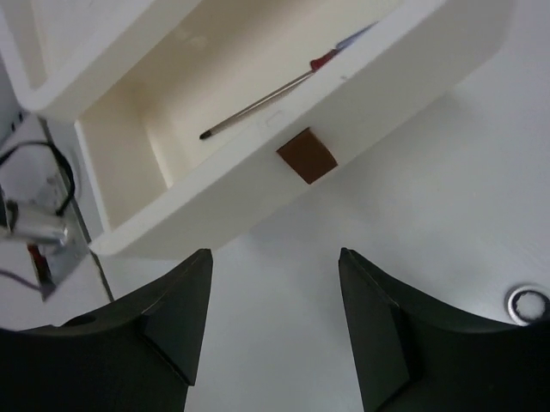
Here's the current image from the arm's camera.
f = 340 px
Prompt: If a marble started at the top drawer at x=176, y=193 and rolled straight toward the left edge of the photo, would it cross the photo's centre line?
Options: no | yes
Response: no

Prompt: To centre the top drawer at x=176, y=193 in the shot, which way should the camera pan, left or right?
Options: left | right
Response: left

